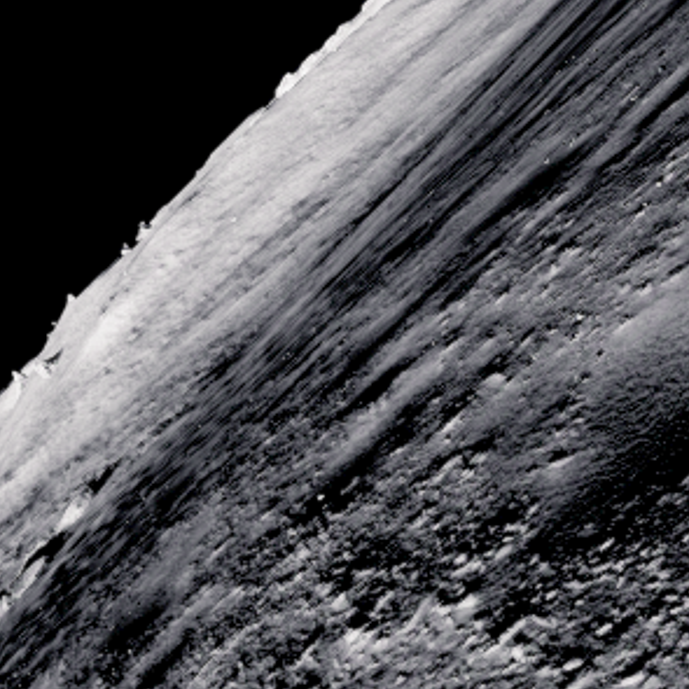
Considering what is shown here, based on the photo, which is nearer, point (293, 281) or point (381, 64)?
point (293, 281)

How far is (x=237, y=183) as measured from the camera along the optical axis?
7726 cm

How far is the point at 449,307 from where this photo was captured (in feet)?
15.5

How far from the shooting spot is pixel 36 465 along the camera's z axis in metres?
62.8

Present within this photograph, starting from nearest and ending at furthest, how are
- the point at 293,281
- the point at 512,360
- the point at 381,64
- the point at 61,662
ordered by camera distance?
the point at 512,360 → the point at 61,662 → the point at 293,281 → the point at 381,64

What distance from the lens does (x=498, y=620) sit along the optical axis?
1.80 m

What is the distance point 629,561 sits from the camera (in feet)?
5.20

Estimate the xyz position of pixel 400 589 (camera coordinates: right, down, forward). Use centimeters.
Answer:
(18, 79, 234)

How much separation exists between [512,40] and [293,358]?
1327 inches

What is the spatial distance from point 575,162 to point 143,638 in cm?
412

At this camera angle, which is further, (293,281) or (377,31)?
(377,31)

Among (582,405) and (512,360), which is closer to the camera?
(582,405)

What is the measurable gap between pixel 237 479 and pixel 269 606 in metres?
3.01

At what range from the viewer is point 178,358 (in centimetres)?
4726

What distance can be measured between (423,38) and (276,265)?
3127 cm

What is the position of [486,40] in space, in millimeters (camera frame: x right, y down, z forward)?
(8578, -18073, 45712)

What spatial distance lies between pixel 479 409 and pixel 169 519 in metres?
5.51

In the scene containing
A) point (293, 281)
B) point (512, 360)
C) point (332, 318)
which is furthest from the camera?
point (293, 281)

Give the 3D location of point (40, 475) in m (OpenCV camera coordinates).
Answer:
(-23.41, 10.21, 57.83)

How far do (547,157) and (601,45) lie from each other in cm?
327

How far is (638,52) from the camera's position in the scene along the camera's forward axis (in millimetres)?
6066

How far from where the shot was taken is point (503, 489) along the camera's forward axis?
230 cm

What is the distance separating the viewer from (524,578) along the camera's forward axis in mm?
1850
